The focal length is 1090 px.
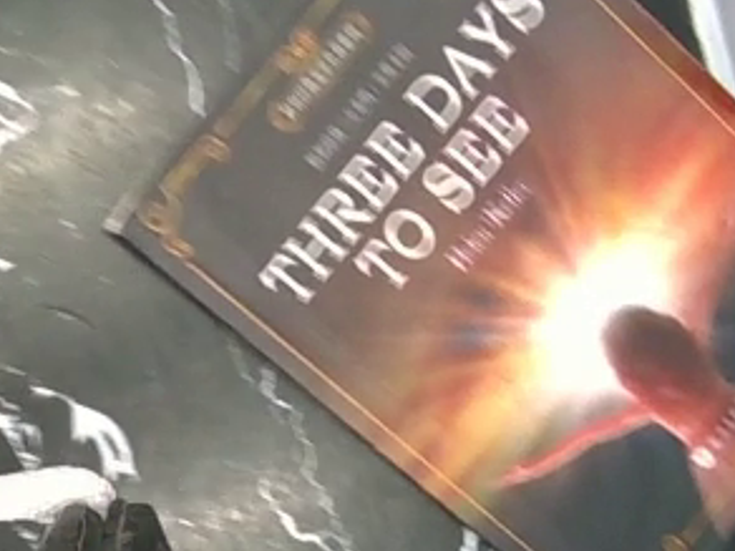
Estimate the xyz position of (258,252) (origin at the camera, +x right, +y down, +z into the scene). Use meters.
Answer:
(-0.032, -0.006, 0.315)

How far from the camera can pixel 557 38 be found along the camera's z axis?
338 mm

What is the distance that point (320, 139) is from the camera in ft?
1.053

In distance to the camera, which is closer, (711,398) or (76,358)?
(76,358)

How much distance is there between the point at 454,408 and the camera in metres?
0.333

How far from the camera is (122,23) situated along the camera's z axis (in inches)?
12.32

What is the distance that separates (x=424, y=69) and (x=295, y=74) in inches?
1.47

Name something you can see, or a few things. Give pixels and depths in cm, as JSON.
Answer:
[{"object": "paperback book", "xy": [522, 235], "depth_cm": 33.8}]

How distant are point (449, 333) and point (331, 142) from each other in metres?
0.066

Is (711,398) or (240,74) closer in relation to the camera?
(240,74)

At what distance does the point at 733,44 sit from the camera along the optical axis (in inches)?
15.09

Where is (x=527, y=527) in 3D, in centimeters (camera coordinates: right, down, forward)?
(4.8, 7.7, 34.1)

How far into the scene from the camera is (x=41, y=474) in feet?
0.991

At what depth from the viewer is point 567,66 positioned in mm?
340

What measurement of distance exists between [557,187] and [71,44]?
14.7 cm

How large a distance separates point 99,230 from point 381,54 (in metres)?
0.095

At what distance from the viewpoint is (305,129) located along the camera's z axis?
32.0 centimetres

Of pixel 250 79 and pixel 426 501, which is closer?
pixel 250 79
